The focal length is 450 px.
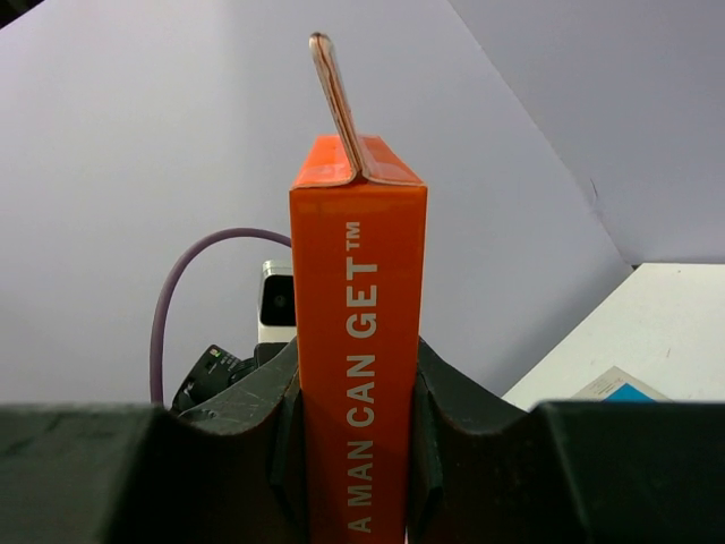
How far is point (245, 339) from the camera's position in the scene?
2.325 feet

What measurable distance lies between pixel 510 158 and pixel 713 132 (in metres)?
0.298

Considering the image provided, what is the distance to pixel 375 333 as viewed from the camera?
8.5 cm

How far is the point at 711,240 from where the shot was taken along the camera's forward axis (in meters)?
0.670

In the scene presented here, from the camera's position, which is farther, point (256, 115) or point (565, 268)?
point (565, 268)

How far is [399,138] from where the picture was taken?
751 millimetres

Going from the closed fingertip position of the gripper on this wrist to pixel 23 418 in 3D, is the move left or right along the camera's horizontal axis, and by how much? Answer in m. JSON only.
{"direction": "left", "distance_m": 0.023}

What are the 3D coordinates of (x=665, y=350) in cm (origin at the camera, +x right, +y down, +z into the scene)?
(41.8, 11.0, 60.4)

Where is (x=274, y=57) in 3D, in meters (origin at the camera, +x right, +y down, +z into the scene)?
(-0.135, -0.337, 0.700)

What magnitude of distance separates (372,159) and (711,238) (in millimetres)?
782

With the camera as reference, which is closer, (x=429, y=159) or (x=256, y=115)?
(x=256, y=115)

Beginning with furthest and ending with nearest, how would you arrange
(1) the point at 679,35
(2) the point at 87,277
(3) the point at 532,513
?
(2) the point at 87,277 → (1) the point at 679,35 → (3) the point at 532,513

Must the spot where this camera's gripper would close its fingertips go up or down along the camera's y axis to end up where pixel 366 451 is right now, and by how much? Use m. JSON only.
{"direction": "down", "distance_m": 0.019}

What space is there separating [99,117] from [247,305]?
35.3 centimetres

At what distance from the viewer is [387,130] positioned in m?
0.746

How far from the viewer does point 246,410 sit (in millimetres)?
75

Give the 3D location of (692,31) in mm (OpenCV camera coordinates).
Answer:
(379, -273, 504)

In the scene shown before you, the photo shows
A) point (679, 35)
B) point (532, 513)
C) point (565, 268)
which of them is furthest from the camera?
point (565, 268)

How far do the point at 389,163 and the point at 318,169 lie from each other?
14 mm

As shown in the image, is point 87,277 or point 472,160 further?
point 472,160

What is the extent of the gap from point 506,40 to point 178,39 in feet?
1.706

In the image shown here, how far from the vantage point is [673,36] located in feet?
1.716

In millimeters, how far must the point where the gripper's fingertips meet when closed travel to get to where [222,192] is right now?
599

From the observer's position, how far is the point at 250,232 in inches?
27.61

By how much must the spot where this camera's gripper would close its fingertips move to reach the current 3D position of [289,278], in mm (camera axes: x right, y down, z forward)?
(-45, -14, 151)

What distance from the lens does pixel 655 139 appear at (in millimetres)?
633
